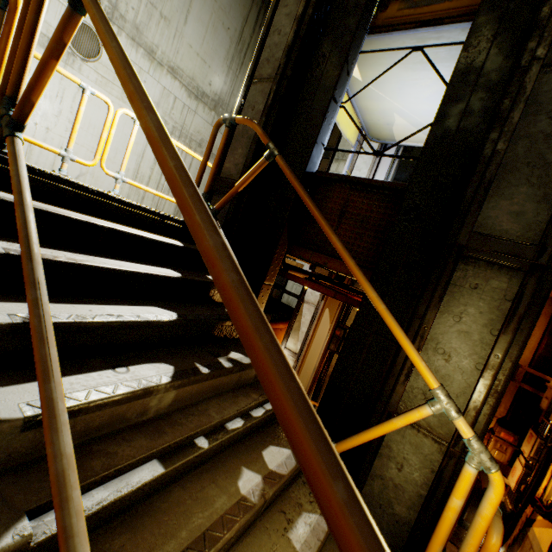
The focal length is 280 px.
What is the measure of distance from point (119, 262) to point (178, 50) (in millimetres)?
9366

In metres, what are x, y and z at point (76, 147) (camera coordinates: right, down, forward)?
(-5.26, -3.37, 7.27)

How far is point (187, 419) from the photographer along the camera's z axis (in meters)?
1.81

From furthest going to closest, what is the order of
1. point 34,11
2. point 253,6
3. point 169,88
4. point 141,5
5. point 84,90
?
point 253,6 > point 169,88 > point 141,5 > point 84,90 > point 34,11

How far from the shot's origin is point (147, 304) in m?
2.22

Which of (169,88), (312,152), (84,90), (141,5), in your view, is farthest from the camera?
(169,88)

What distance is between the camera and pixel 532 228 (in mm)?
2055

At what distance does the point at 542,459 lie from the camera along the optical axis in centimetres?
527

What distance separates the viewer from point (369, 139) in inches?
253

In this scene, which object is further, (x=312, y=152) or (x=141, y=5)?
(x=141, y=5)

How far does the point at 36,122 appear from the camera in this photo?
652 centimetres

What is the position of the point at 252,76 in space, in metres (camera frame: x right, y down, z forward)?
(-0.32, -2.68, 3.70)

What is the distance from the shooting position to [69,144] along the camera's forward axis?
13.0ft

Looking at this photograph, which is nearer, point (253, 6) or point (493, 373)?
point (493, 373)

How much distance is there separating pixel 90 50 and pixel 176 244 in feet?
24.6

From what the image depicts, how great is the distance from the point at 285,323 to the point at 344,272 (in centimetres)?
655

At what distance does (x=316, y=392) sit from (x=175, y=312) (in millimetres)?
8341

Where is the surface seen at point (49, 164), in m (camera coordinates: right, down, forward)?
(-5.70, -2.81, 6.95)

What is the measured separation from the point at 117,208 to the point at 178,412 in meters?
1.91

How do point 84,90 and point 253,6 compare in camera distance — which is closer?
point 84,90

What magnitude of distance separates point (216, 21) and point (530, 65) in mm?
10407

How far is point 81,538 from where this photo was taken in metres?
0.95

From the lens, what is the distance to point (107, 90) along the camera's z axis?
737cm
